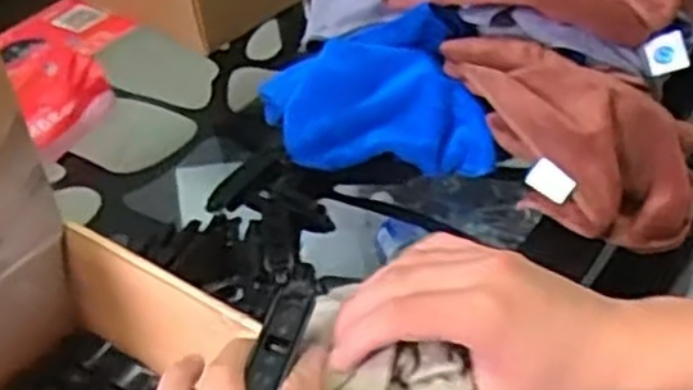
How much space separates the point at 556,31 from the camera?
0.72 meters

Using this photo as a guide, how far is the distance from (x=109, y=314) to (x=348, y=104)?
0.25m

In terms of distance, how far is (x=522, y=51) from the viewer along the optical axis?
715 mm

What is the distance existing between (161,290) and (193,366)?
5.37 inches

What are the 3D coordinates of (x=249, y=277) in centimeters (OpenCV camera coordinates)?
(-7.0, 6.0, 66.3)

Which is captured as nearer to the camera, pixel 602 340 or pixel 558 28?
pixel 602 340

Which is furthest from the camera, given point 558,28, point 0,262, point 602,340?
point 558,28

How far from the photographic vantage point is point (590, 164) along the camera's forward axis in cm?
66.1

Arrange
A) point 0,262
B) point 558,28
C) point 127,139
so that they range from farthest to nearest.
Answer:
point 127,139 > point 558,28 > point 0,262

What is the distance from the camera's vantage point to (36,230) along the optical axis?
56.0 centimetres

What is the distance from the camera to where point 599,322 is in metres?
0.41

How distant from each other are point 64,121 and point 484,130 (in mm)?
391

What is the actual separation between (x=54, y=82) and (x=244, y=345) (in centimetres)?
49.6

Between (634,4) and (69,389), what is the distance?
50.2 centimetres

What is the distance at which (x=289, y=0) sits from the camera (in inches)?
40.77

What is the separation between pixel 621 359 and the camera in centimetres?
40.0

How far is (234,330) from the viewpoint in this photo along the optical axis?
0.53 metres

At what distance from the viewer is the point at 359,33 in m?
0.77

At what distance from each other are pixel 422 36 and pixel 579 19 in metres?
0.13

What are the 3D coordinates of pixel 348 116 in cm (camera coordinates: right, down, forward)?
(0.2, -6.4, 73.2)

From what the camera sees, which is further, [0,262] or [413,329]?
[0,262]

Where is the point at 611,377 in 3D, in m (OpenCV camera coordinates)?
(0.120, 0.083, 0.404)

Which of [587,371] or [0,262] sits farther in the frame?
[0,262]
